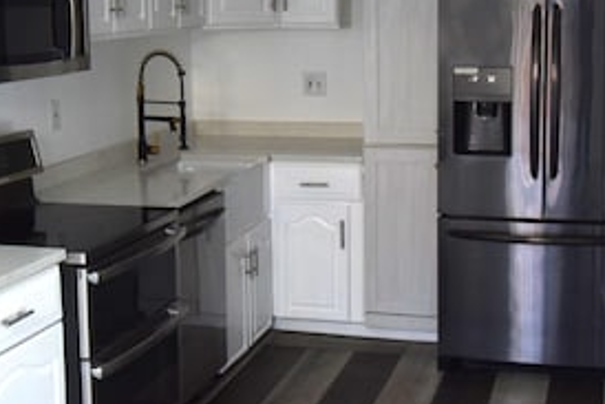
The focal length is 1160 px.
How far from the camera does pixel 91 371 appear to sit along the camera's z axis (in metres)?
3.36

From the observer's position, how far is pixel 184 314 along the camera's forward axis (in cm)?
406

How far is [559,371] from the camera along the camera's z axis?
484 cm

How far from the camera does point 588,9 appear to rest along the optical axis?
4.44 metres

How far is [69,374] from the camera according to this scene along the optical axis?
11.0 ft

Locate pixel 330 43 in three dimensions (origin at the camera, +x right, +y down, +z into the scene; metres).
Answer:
(0.14, -0.79, 5.72)

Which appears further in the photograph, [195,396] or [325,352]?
[325,352]

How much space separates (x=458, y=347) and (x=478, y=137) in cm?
89

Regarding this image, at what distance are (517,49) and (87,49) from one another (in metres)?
1.70

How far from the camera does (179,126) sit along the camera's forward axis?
17.9 ft

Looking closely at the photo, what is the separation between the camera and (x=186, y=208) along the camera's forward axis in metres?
4.11

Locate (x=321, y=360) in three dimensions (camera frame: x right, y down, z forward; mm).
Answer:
(82, 690, 5044)

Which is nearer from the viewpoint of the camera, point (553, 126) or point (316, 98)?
point (553, 126)

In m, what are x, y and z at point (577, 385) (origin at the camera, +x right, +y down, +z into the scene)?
(1.12, 0.74, 4.72)

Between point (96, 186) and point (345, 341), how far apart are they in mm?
1484

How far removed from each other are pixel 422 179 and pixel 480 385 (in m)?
0.93

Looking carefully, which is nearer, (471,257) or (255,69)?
(471,257)

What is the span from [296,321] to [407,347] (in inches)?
21.5

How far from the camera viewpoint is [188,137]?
5769 mm

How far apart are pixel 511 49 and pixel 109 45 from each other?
1711 millimetres

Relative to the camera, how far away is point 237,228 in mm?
4785
